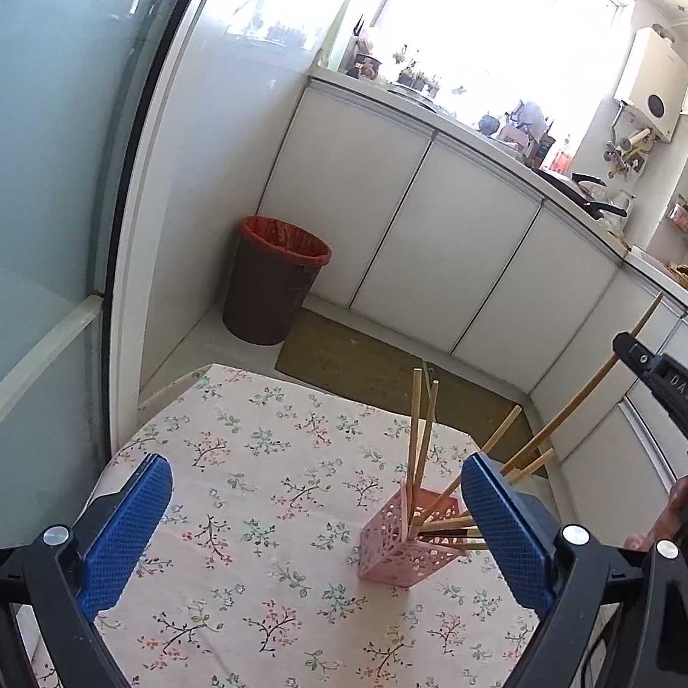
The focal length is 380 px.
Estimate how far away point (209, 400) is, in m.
0.475
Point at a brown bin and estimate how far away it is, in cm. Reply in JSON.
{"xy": [280, 260], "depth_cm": 88.9}
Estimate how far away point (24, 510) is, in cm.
21.5
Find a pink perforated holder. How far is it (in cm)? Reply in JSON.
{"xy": [391, 558], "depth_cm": 32.5}
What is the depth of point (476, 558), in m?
0.422
